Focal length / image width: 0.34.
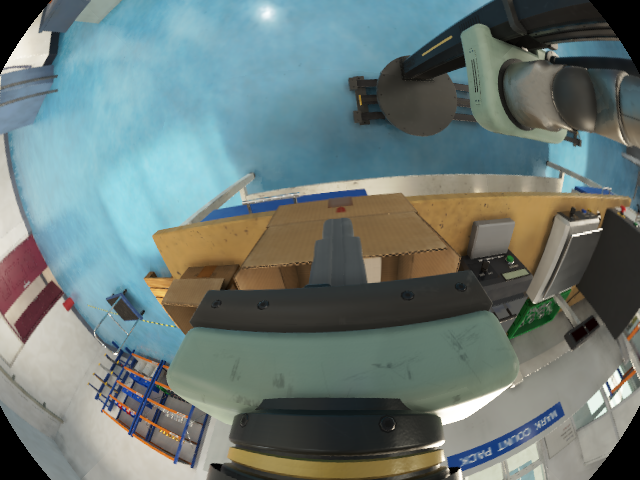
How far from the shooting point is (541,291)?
0.461 meters

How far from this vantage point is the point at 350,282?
0.314ft

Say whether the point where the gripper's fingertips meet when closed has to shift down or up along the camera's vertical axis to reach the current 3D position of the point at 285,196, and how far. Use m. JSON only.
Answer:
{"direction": "up", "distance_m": 0.102}

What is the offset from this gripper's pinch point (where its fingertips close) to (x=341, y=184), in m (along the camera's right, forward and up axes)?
(0.096, 0.922, 0.277)

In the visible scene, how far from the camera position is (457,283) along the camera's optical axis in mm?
66

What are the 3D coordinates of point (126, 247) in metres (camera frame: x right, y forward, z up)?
(-2.092, 1.691, -0.081)

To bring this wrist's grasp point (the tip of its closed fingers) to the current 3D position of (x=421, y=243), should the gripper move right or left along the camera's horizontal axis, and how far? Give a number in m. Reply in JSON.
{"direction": "right", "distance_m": 0.109}

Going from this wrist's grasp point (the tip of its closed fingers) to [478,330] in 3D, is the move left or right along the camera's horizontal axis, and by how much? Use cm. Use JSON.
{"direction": "right", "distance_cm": 3.2}

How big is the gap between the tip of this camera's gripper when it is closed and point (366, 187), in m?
0.983

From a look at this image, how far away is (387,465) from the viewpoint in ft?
0.075

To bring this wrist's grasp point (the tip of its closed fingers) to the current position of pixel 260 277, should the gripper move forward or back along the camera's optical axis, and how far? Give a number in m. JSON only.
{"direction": "forward", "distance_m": 0.172}

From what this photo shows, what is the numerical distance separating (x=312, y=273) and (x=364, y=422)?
0.079 meters

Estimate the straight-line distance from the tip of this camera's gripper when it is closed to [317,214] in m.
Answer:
0.229

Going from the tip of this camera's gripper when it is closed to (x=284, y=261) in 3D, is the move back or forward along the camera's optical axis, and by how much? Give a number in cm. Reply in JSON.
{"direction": "forward", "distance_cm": 9.2}

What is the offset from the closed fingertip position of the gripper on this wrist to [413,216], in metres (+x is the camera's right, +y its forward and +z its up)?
(0.135, 0.161, 0.030)

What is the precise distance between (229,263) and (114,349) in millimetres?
7421

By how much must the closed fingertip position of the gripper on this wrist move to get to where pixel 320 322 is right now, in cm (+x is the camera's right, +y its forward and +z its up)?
(-1.4, -9.9, -3.3)

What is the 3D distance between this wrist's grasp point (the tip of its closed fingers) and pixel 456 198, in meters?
0.412

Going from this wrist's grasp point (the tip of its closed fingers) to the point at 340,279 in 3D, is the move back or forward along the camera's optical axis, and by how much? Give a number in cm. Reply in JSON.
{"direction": "back", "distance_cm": 6.3}

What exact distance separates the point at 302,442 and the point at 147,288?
9.505ft
